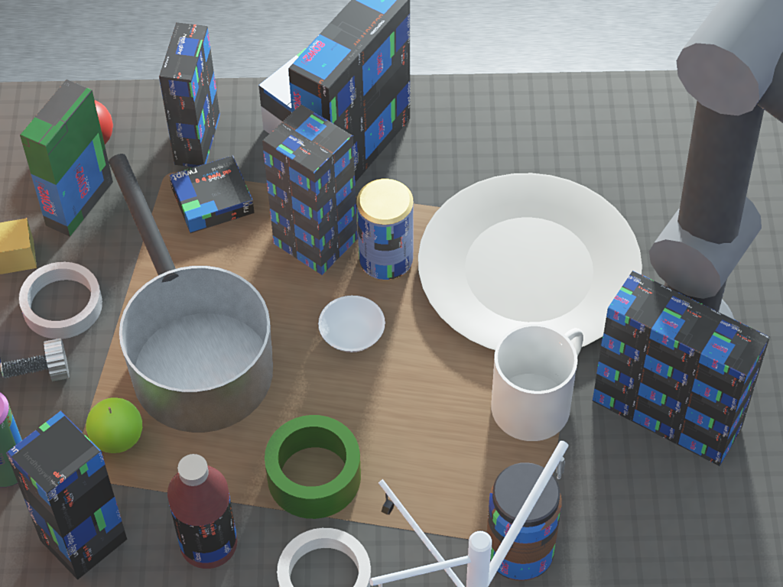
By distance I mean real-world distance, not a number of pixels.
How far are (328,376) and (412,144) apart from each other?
1.186ft

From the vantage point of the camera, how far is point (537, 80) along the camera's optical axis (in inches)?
91.85

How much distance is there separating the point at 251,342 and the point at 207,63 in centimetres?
35.8

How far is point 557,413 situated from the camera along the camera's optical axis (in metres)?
1.992

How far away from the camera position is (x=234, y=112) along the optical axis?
7.569 ft

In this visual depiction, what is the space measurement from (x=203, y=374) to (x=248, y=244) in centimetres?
19.5

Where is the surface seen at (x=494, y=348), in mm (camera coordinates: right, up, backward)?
(120, -65, -2075)

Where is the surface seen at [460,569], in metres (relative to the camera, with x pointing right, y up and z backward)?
(0.076, -0.301, -1.940)

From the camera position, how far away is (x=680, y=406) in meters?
1.960

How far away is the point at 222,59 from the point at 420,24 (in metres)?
0.380

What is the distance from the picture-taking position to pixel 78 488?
181.2 centimetres

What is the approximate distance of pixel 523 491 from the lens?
6.015 feet

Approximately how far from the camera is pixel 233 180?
86.94 inches

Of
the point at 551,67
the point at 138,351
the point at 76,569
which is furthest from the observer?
the point at 551,67

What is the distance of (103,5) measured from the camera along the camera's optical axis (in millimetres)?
3394

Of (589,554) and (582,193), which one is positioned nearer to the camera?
(589,554)

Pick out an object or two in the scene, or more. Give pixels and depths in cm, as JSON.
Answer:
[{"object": "box", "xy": [212, 194], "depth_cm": 219.6}]

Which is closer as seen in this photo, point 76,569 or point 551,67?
point 76,569
